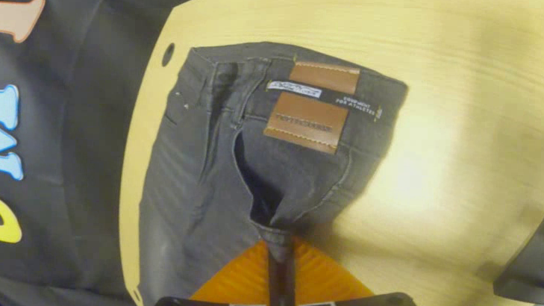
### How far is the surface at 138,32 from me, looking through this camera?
~0.572 m

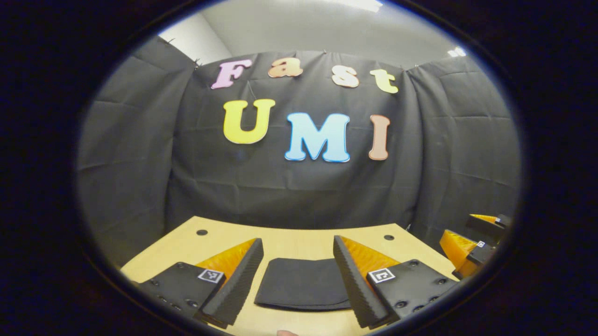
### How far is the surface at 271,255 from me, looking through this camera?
~0.461 m

